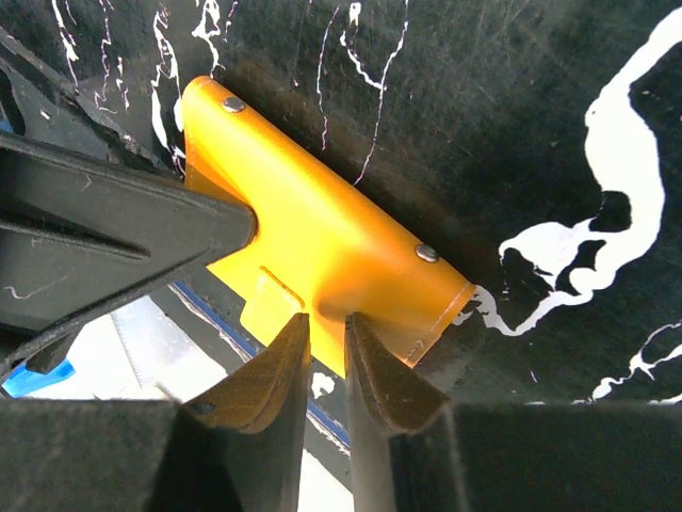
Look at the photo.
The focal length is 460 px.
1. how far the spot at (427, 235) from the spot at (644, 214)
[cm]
5 cm
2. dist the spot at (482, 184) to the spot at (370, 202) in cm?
3 cm
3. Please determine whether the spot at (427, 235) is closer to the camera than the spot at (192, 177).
Yes
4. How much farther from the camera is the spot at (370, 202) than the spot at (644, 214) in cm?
4 cm
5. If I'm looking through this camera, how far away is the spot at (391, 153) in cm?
12 cm
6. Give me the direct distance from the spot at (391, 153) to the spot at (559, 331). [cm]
6 cm
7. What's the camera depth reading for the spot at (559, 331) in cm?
12 cm
